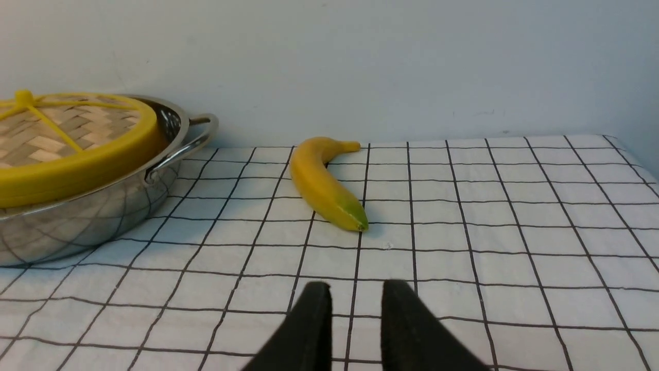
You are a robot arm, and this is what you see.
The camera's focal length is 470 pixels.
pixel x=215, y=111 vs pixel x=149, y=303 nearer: pixel x=149, y=303
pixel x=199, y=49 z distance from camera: 21.6 inches
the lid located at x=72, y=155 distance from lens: 15.9 inches
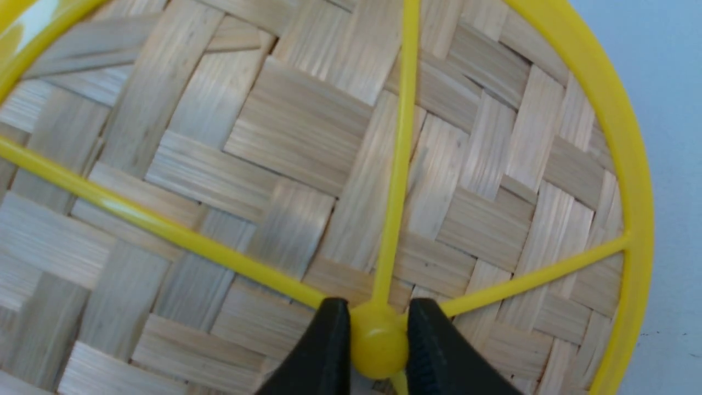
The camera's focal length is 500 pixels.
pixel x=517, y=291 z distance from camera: 5.6 inches
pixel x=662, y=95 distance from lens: 8.6 inches
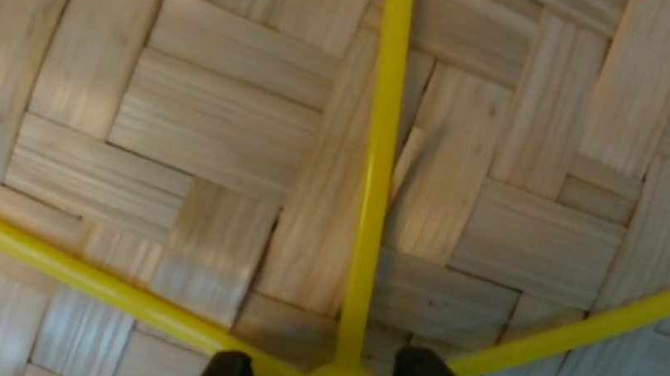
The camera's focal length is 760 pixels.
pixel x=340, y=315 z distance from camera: 5.0 inches
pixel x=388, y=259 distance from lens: 5.1 inches
